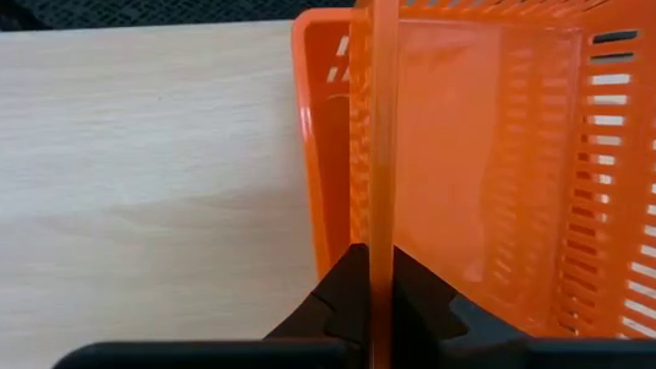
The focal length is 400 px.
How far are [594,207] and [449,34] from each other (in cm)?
10.9

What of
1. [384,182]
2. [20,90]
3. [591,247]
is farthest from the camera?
[591,247]

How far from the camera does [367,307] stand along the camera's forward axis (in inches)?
2.81

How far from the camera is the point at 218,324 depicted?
0.591 feet

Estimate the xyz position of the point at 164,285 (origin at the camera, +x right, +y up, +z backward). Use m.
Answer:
(-0.073, -0.045, -0.177)

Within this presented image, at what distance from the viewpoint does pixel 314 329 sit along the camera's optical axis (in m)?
0.061

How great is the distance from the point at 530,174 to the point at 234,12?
522 mm

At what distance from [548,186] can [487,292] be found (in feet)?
0.201

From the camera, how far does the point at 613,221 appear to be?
0.182 meters

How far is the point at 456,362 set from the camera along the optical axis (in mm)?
51

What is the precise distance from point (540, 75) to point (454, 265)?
10.0 cm

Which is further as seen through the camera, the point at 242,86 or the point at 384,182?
the point at 242,86

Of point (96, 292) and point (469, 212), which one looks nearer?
point (96, 292)

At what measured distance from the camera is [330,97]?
17.9 centimetres

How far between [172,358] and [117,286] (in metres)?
0.161

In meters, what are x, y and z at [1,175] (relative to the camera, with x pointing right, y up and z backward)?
(-0.134, 0.003, -0.164)

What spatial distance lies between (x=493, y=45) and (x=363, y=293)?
154 mm

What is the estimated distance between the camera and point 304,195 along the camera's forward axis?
0.187m

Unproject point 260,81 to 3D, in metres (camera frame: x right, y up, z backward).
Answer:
(-0.031, 0.047, -0.185)

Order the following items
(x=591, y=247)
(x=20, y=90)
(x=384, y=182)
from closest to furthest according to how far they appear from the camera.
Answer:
(x=384, y=182), (x=20, y=90), (x=591, y=247)

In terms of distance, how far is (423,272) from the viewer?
0.278 feet

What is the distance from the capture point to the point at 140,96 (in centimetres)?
17.6

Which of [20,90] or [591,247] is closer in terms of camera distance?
[20,90]
